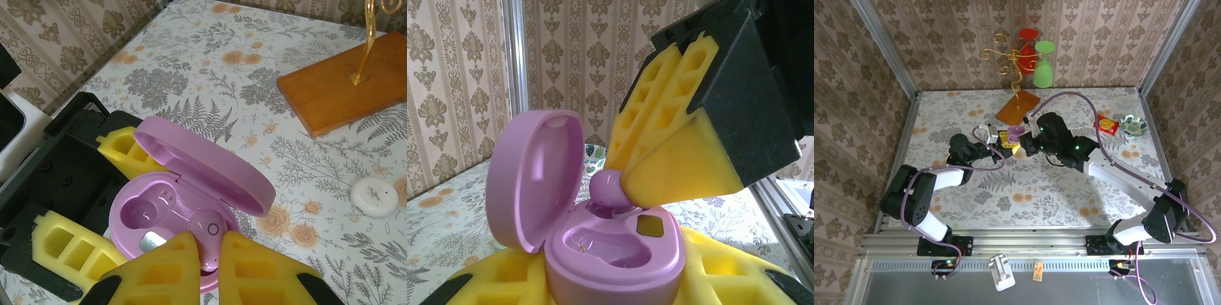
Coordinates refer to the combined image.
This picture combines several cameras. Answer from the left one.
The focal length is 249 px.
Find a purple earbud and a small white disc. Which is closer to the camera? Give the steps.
Purple earbud: at (216, 232), depth ~ 8.8 cm
Small white disc: at (375, 195), depth ~ 29.2 cm
Comparison: 8.8 < 29.2
Closer to the camera: purple earbud
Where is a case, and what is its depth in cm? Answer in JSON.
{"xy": [149, 209], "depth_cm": 11.4}
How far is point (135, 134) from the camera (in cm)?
9.8
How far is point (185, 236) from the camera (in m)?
0.087
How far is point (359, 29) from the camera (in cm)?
45.0
